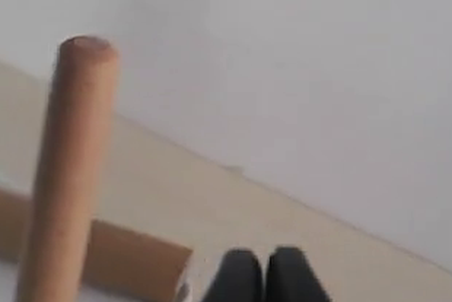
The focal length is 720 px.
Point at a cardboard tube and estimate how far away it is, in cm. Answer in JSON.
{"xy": [75, 139], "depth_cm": 28.0}
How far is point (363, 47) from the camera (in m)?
0.701
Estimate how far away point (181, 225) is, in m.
0.719
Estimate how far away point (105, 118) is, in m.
0.282
